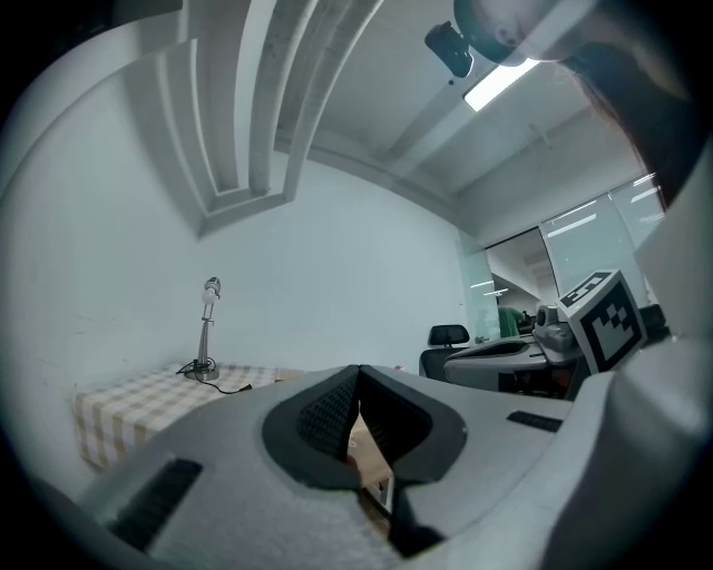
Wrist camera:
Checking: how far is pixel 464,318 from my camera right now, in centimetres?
Roughly 172.3 cm.
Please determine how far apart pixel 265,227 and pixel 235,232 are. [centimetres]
Roughly 19.5 cm.
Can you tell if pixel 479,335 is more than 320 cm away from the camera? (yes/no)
No.
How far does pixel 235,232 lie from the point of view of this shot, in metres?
Roughly 0.899 m.
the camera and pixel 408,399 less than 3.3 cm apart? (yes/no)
No.
